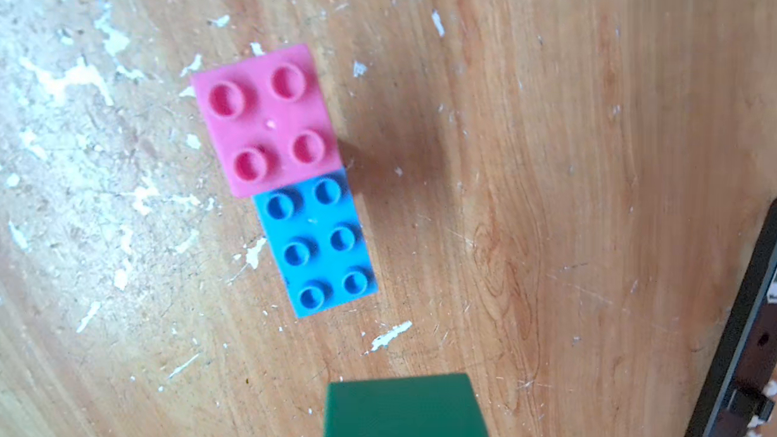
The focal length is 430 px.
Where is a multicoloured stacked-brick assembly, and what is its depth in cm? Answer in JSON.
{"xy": [261, 97], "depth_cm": 11.2}
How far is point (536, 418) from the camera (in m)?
0.300
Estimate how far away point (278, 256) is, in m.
0.141
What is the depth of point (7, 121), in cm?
18.3
